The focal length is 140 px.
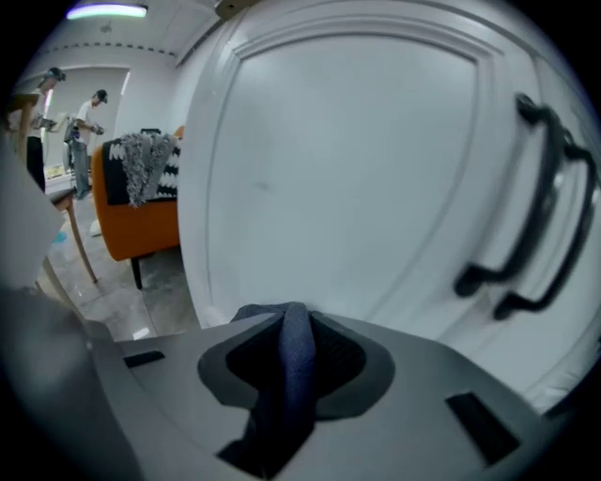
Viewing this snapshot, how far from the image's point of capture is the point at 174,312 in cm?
37.9

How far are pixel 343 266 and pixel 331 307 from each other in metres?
0.032

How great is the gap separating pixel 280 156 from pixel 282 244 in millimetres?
58

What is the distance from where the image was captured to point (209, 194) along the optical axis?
128 millimetres

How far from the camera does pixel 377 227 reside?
0.065 m

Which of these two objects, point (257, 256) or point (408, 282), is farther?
point (257, 256)

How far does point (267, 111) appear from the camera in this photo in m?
0.075

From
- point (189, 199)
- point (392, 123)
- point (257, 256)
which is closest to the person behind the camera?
point (392, 123)

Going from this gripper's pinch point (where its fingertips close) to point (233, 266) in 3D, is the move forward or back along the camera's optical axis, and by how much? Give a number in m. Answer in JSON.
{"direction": "forward", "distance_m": 0.029}

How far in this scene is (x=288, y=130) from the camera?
7.3 cm

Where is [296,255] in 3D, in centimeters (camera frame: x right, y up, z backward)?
(-0.2, -0.8, -9.3)

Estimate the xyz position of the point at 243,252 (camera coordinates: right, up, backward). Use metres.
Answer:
(-0.050, -0.009, -0.120)

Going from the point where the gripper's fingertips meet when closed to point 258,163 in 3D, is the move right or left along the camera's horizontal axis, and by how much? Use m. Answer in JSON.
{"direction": "left", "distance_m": 0.022}

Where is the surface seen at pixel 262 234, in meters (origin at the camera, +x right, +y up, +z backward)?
(-0.028, 0.006, -0.103)

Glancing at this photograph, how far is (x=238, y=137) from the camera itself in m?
0.093

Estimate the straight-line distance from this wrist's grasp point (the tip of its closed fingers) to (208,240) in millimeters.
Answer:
123

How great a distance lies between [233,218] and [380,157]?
0.378 feet

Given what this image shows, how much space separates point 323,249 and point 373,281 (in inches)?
1.32

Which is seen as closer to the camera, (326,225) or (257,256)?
(326,225)

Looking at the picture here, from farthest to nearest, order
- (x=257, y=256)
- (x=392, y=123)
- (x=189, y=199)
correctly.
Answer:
(x=189, y=199)
(x=257, y=256)
(x=392, y=123)

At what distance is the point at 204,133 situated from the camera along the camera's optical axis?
0.113 m

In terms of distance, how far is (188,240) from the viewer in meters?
0.183

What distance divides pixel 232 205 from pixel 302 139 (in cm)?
7.8

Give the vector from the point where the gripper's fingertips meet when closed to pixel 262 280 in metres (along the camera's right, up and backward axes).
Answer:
(-0.025, 0.020, -0.011)

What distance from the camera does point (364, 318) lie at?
79 millimetres

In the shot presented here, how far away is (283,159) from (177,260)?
2.604ft

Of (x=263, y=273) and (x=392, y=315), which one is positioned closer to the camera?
(x=392, y=315)
